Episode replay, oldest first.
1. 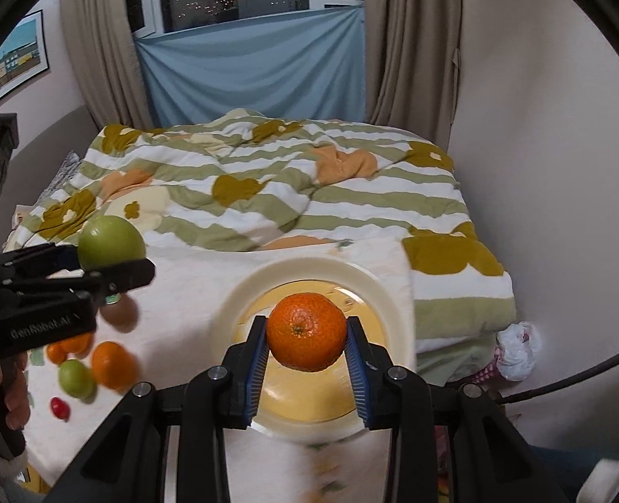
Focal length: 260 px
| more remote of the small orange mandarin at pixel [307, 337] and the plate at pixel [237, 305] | plate |
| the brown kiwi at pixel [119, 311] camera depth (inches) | 10 |
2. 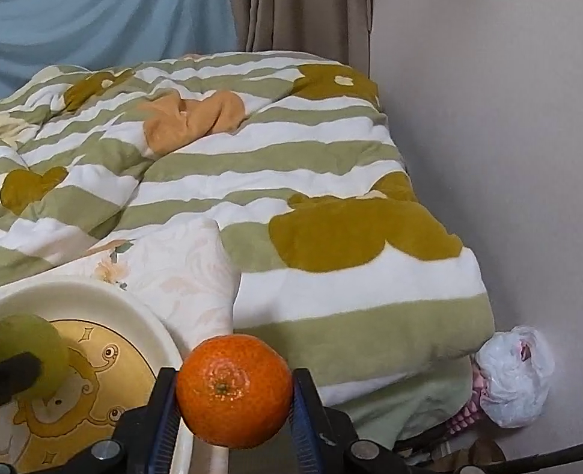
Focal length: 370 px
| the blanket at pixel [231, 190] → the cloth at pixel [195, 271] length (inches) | 14 |
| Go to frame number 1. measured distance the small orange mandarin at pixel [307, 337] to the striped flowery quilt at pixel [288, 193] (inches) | 24 |
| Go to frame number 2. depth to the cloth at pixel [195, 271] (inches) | 10 |
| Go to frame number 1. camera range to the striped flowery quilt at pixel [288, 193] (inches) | 26 |
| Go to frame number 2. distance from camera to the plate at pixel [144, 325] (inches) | 7 |
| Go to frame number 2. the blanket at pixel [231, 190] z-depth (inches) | 23 |
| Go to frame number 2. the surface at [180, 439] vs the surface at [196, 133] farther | surface at [196, 133] |
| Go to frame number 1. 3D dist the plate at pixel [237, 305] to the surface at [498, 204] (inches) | 34 |
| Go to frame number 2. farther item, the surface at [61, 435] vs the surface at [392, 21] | surface at [392, 21] |
